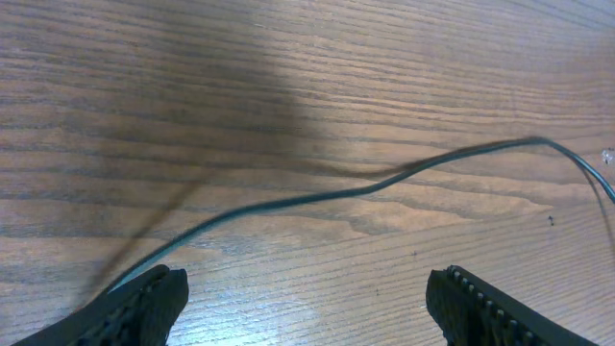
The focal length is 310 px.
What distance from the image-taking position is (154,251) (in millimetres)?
154

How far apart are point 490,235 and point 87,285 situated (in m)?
0.266

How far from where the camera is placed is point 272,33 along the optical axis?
196mm

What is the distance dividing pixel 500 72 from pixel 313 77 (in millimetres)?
186

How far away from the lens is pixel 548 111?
29.7 cm

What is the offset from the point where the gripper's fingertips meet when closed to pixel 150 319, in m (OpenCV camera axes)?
(-0.042, 0.006, -0.012)

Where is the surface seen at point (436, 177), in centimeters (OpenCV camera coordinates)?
(9.5, 0.3, 23.2)

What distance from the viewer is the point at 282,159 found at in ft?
0.614

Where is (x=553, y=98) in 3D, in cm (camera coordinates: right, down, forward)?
(23.9, -7.3, 30.3)

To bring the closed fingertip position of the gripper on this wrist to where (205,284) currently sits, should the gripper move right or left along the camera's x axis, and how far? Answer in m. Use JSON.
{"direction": "left", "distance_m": 0.053}

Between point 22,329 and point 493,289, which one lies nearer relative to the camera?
point 493,289

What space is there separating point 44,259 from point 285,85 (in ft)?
0.493

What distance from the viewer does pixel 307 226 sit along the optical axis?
0.187 m

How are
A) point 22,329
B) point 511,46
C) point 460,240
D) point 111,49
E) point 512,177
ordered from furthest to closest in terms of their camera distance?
1. point 511,46
2. point 512,177
3. point 460,240
4. point 111,49
5. point 22,329

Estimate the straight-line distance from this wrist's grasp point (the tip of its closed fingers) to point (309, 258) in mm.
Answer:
92

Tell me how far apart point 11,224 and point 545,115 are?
1.300ft

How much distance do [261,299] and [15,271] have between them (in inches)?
4.34

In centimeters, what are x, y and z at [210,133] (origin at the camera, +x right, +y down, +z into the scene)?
(-5.5, -2.2, 17.3)

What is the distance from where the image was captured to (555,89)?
1.007 feet

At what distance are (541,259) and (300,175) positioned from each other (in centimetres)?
22.9

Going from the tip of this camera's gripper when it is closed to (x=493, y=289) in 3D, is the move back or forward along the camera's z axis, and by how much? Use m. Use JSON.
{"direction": "back", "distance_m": 0.018}

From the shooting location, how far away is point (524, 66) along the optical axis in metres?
0.292

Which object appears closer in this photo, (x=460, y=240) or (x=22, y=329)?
(x=22, y=329)

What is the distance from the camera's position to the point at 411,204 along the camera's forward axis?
22.0cm

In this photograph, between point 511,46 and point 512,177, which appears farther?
point 511,46

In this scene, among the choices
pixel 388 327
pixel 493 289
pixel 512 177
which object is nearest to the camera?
pixel 493 289

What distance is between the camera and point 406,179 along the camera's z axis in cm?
22.1
